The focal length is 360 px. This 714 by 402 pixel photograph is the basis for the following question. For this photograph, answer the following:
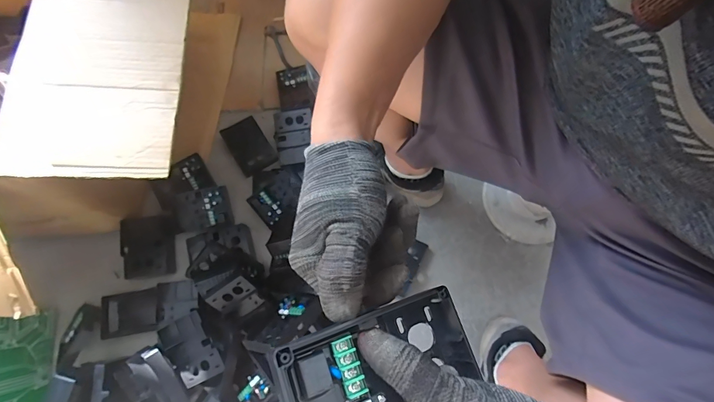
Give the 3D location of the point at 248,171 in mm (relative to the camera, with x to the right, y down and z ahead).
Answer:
(-248, -67, 804)

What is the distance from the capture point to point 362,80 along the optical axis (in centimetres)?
26.1

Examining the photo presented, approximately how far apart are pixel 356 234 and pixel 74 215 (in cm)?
66.7

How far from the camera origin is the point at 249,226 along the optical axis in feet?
2.527

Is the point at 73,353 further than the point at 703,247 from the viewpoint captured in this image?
Yes

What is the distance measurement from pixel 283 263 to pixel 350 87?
487 mm

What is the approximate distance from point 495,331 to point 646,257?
373mm

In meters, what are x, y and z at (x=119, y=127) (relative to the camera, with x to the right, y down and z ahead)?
(-0.324, -0.099, 0.474)

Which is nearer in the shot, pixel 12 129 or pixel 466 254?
pixel 12 129

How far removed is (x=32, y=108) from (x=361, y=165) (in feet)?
1.680

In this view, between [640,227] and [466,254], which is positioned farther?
[466,254]

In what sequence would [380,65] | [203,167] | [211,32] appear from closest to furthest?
1. [380,65]
2. [203,167]
3. [211,32]

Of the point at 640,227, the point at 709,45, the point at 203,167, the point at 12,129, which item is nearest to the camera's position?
the point at 709,45

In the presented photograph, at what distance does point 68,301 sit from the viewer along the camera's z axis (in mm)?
783

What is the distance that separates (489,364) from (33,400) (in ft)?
2.742

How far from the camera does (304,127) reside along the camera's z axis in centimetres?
78.5

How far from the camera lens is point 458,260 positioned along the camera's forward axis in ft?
2.465

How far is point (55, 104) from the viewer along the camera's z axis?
474mm

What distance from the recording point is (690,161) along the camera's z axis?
0.250 meters

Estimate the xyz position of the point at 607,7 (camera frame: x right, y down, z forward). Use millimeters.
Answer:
(165, -127, 240)

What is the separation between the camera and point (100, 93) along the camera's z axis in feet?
1.582

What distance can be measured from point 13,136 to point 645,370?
0.756 meters

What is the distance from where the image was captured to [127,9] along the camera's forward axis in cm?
51.9
